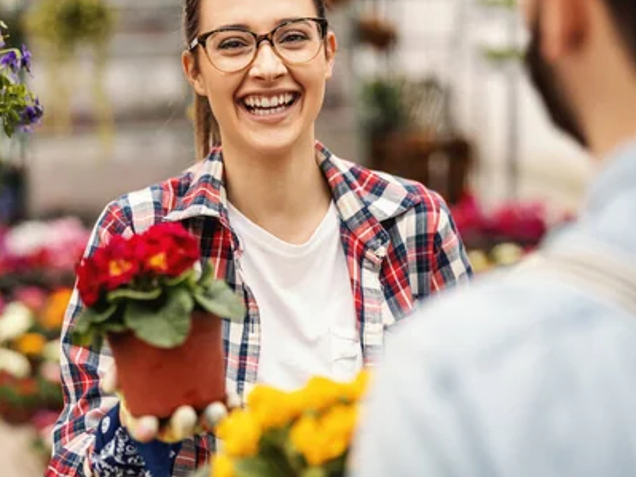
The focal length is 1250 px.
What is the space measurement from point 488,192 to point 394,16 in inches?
91.7

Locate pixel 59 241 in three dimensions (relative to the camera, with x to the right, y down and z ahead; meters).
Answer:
(-1.64, 0.02, 7.89)

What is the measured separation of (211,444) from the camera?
1.58m

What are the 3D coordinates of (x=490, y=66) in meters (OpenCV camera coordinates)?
(1.49, -1.49, 10.79)

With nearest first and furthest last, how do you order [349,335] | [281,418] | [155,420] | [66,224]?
1. [281,418]
2. [155,420]
3. [349,335]
4. [66,224]

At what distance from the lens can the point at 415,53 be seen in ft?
43.0

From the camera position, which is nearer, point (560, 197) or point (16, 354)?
point (16, 354)

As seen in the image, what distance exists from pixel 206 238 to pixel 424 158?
23.2 feet

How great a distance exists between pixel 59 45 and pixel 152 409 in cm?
729

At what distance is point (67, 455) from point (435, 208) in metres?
0.65

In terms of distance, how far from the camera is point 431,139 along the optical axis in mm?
9030

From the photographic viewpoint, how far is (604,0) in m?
0.77

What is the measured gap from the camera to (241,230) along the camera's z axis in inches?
70.6

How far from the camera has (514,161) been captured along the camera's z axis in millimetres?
8906

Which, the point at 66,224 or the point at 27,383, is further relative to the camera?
the point at 66,224

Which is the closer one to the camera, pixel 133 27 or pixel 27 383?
pixel 27 383

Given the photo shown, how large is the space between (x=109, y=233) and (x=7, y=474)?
3.39 m

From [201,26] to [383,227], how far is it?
0.40 m

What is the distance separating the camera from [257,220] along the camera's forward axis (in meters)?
1.81

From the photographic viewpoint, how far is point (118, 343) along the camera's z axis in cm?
120

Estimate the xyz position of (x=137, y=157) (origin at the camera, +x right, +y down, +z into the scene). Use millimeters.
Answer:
(-1362, -615, 9390)

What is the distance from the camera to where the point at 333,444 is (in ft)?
3.14

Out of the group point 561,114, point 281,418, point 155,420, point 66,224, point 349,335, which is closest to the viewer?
point 561,114
